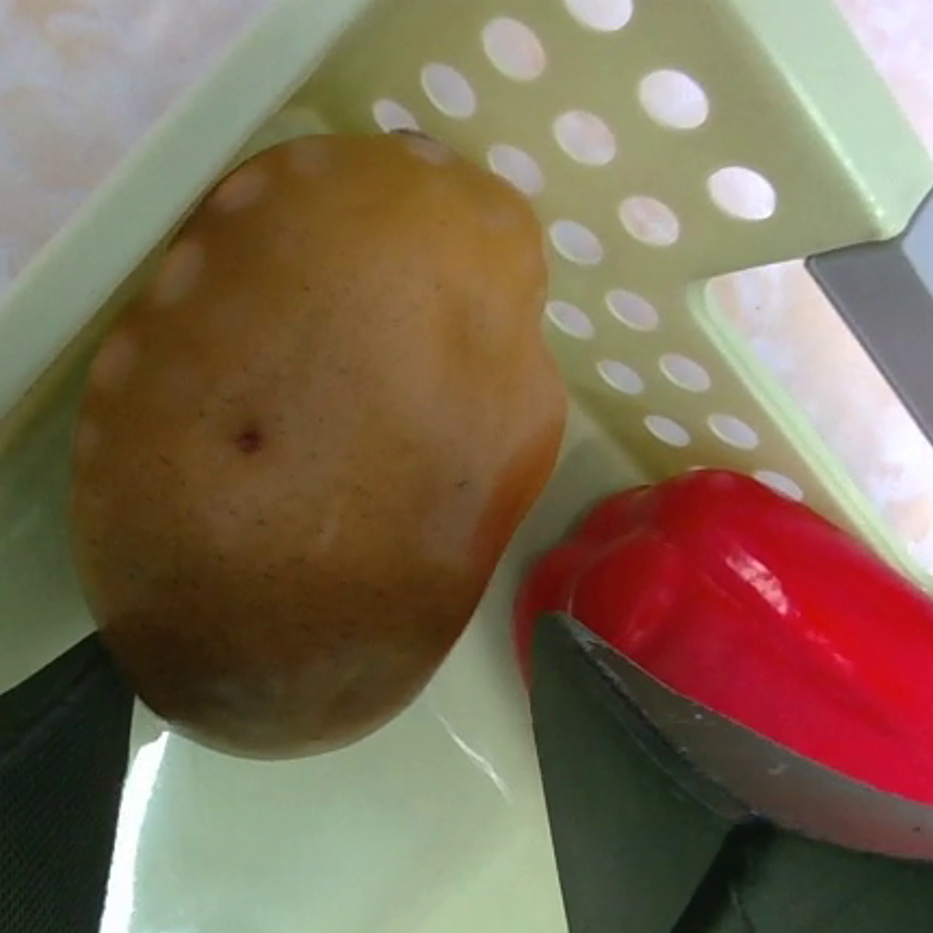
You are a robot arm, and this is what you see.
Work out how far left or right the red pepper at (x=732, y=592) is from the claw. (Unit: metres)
About 0.064 metres to the right, I think.
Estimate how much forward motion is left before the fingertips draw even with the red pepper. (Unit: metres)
Approx. 0.007 metres.
